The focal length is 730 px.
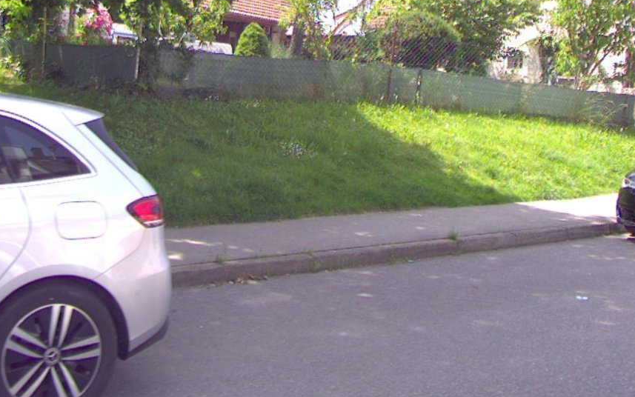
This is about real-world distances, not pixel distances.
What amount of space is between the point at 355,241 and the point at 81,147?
14.4 ft

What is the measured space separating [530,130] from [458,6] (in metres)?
6.77

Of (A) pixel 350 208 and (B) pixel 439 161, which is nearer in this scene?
(A) pixel 350 208

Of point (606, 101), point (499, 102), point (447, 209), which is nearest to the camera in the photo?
point (447, 209)

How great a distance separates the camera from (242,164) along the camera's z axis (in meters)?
9.47

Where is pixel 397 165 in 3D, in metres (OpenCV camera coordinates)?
(1.16, -0.49, 11.33)

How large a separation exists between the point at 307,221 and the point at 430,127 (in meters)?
5.09

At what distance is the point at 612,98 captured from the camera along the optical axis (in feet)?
56.8

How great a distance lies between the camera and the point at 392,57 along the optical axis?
15520 millimetres

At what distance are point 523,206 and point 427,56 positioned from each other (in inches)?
293

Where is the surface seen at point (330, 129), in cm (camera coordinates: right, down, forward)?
(19, -106, 1168)

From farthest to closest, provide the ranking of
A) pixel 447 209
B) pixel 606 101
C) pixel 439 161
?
pixel 606 101
pixel 439 161
pixel 447 209

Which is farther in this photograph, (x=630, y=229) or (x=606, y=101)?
(x=606, y=101)

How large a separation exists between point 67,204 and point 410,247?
200 inches

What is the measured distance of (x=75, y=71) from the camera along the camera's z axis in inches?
481

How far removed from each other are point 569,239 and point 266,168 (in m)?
3.62

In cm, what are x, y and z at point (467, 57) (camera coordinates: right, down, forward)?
(410, -382, 2111)

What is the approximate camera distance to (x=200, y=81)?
11882 mm

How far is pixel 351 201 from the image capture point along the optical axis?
375 inches

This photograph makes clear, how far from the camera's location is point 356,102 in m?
13.0

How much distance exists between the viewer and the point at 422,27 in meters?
17.1

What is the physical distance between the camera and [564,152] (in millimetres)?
13762
